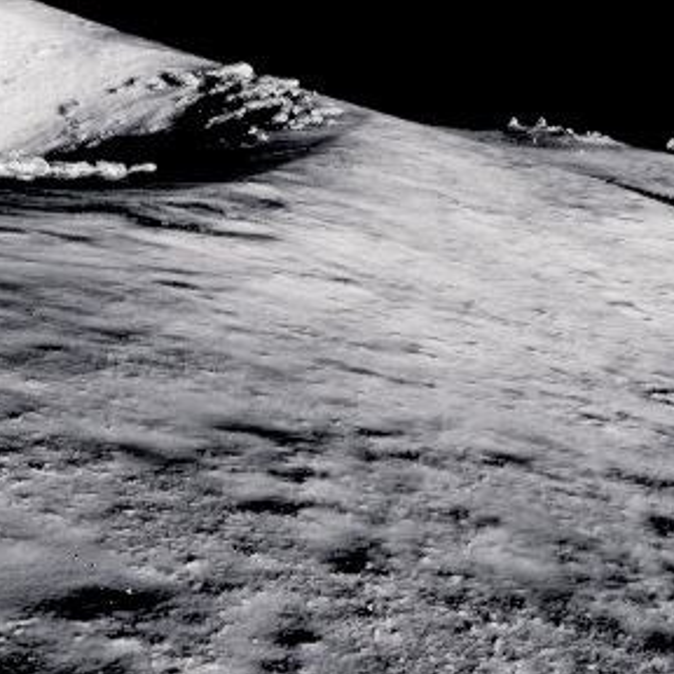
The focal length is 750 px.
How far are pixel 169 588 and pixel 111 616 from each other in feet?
1.82

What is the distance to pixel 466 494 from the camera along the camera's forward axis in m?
9.10

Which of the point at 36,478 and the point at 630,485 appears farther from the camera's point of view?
the point at 630,485

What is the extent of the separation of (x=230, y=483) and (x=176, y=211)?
46.9 ft

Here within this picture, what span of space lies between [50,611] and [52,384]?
4115 mm

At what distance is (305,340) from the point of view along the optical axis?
13.9 m

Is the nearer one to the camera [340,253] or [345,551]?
[345,551]

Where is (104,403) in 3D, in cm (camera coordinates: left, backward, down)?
(247, -856, 77)

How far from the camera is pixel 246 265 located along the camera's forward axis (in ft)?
58.0

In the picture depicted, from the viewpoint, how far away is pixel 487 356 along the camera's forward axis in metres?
17.7

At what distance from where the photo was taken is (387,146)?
44.4 meters

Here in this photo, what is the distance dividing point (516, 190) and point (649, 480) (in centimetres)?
3363

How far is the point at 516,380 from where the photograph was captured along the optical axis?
54.3 feet

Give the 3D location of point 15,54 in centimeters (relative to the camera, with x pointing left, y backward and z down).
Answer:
(2659, -7091, -2346)

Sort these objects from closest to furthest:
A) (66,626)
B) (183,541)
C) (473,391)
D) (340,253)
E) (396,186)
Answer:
(66,626) → (183,541) → (473,391) → (340,253) → (396,186)

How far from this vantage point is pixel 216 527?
6.55 metres

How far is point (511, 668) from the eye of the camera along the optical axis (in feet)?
18.4

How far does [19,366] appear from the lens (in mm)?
8932

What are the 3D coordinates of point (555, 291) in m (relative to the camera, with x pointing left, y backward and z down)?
(-8.84, -29.28, -1.76)

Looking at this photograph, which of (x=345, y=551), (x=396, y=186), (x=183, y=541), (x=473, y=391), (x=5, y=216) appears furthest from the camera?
(x=396, y=186)

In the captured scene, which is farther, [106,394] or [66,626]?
[106,394]

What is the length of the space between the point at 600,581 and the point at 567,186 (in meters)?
46.5

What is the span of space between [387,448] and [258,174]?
23.2 metres
